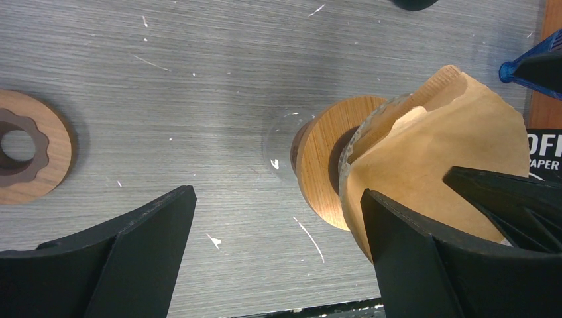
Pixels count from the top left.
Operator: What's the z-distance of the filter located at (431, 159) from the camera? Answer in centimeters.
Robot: It's about 13.8 centimeters away.
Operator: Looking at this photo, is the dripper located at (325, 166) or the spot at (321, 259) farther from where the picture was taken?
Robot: The spot at (321, 259), I'd say.
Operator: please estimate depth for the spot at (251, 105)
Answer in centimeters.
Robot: The spot at (251, 105) sits about 32.3 centimeters away.
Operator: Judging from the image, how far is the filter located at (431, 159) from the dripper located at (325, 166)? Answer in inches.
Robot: Looks like 2.9 inches.
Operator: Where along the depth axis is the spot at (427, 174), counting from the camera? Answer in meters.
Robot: Roughly 0.142 meters.
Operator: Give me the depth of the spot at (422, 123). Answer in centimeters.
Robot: Depth: 12.4 centimeters.
